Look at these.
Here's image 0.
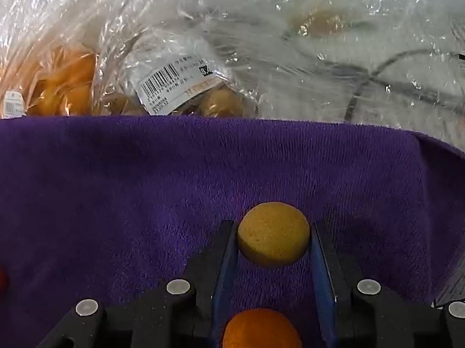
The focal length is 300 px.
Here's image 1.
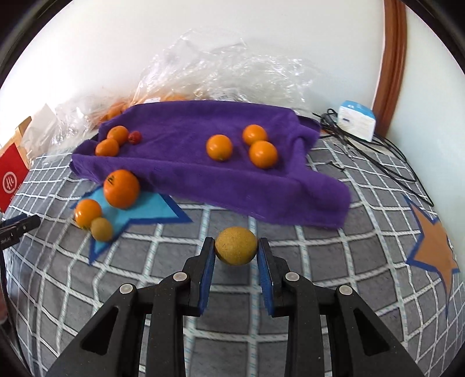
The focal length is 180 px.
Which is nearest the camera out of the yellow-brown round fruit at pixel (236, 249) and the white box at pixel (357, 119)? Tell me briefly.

The yellow-brown round fruit is in front.

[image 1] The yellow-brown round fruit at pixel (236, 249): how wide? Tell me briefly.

Maybe 0.026 m.

